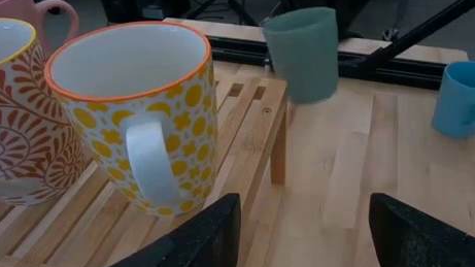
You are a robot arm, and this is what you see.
**If the yellow-dotted mug at x=129, y=75 were moved to exactly where the blue mug at x=468, y=91 is, would it look bigger in the photo?**
No.

**If the yellow-dotted mug at x=129, y=75 were picked up and set down right beside the blue mug at x=468, y=91, would it have moved mostly toward the camera or away from the camera?**
Away from the camera.

**Looking at this photo, which side of the blue mug at x=468, y=91 holds the orange-patterned mug at x=14, y=148, right or left?**
Left.

**In 'from the camera, the blue mug at x=468, y=91 is on the ___ of the orange-patterned mug at x=14, y=148', which option is incorrect, right or left?**
Left.

